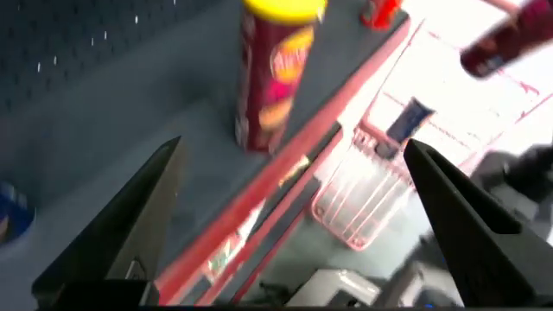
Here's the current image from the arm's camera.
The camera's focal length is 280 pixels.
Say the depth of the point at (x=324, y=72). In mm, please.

Approximately 473 mm

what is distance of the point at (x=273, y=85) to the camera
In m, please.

Approximately 0.284 m

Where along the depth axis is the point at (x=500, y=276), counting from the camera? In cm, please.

Approximately 7.3 cm

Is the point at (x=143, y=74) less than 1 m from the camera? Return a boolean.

True

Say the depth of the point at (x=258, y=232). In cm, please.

Approximately 75.3 cm

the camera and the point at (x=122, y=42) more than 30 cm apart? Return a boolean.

True

